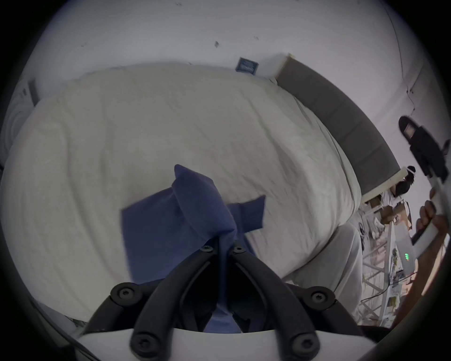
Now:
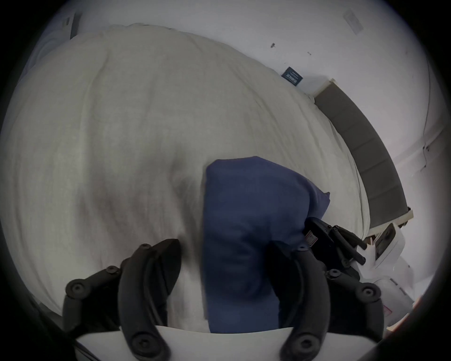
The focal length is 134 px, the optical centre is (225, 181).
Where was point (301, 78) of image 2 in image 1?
[256, 64]
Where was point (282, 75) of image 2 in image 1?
[236, 68]
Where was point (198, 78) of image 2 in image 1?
[133, 133]
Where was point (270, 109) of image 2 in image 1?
[204, 127]
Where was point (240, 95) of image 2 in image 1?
[170, 130]
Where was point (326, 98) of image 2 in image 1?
[287, 75]
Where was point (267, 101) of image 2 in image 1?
[202, 118]
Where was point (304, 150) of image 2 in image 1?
[247, 152]
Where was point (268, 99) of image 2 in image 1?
[203, 115]
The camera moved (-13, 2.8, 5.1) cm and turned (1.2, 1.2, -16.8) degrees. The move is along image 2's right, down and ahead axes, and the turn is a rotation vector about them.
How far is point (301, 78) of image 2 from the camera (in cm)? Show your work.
In image 1: (256, 64)
Lens distortion: too large to triangulate
Depth ≈ 79.6 cm
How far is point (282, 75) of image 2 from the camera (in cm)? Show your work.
In image 1: (236, 68)
Lens distortion: too large to triangulate
Depth ≈ 80.2 cm
